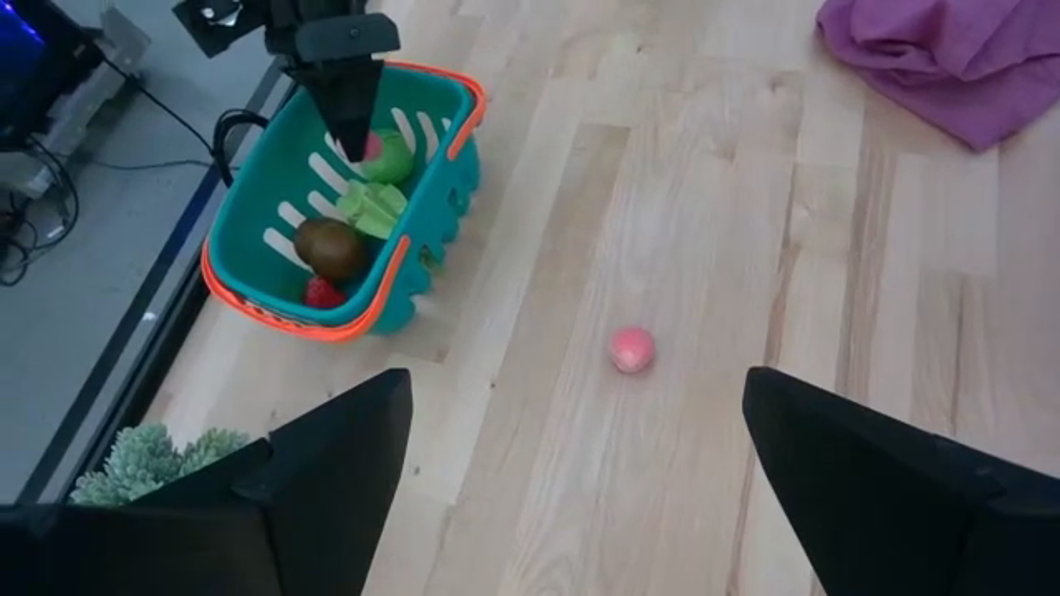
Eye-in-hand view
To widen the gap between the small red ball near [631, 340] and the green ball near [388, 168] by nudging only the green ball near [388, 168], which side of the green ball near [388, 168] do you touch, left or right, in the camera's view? right
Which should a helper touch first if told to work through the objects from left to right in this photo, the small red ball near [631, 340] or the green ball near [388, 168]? the green ball
